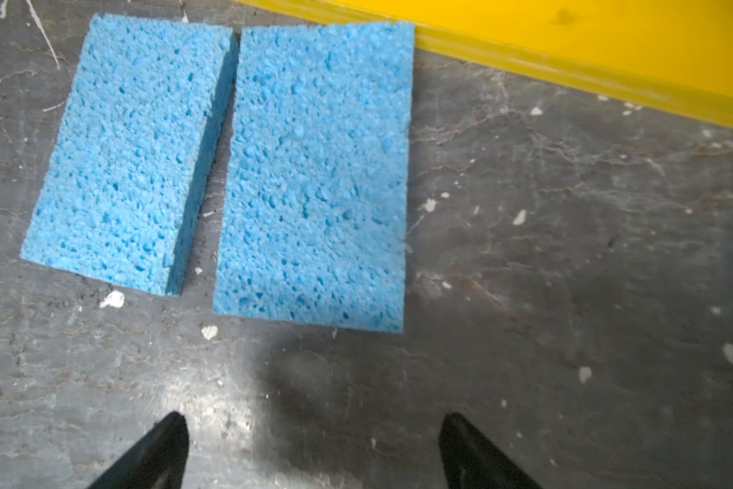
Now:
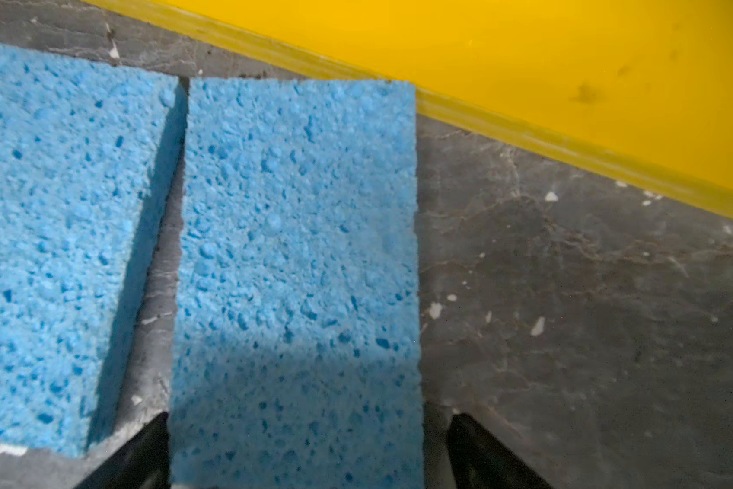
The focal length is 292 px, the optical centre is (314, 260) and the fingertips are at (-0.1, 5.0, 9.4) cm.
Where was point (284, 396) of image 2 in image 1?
[300, 256]
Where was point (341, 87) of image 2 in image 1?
[355, 29]
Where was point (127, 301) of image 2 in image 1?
[194, 193]
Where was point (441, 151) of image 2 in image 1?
[439, 78]
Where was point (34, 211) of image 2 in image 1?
[132, 128]
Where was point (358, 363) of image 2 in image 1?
[356, 234]
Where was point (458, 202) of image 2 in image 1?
[453, 118]
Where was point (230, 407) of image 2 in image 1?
[260, 262]
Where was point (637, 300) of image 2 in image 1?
[613, 195]
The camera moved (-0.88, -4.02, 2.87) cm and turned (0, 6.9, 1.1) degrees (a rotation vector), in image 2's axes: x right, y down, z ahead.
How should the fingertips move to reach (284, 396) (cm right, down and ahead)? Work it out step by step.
In image 1: (300, 256)
Lens distortion: small
Without the rotation = (300, 256) rotated by (0, -6.9, -1.1) degrees = (264, 257)
Shift in y = 257 - 396 = -139 px
Pixels from centre = 257 - 260 = -3 px
Depth = (focal length · move down - pixels from centre · move ahead) / shift = (292 · (-4.02) - (-3) · 2.87) / (-139) = (-1173.84 - (-8.61)) / (-139) = -1165.23 / (-139) = 8.4 cm
Right of the camera ≈ -0.9 cm
Down from the camera ≈ 3.7 cm
Offset = (right, down, depth) - fingertips = (-0.9, 3.7, 8.4) - (-0.1, 5.0, 9.4) = (-0.8, -1.3, -1.0) cm
If I closed now, would that point be between the fingertips? maybe
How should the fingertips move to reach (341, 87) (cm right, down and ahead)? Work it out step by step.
In image 1: (355, 29)
Lens distortion: small, but non-square pixels can throw off triangulation
Estimated depth ≈ 9.7 cm
Right of the camera ≈ 0.9 cm
Down from the camera ≈ -5.3 cm
Offset = (right, down, depth) - fingertips = (0.9, -5.3, 9.7) - (-0.1, 5.0, 9.4) = (1.0, -10.3, 0.3) cm
If I closed now, would that point be between the fingertips? no
